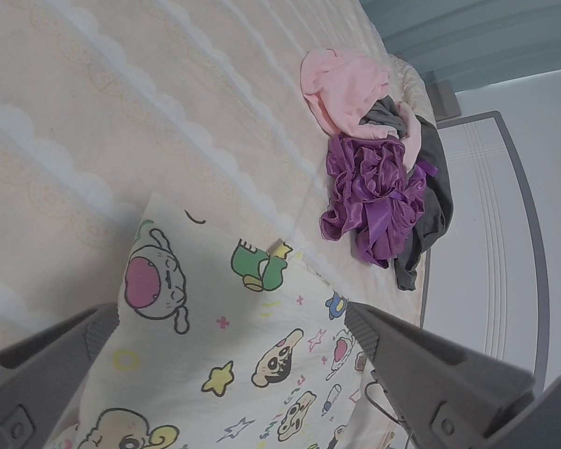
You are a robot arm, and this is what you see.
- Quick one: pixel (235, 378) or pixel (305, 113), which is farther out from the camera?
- pixel (305, 113)
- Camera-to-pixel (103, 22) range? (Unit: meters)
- 0.098 m
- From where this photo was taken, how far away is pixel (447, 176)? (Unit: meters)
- 0.512 m
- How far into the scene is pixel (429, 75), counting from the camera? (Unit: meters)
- 1.266 m
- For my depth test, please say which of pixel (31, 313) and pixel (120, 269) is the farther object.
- pixel (120, 269)
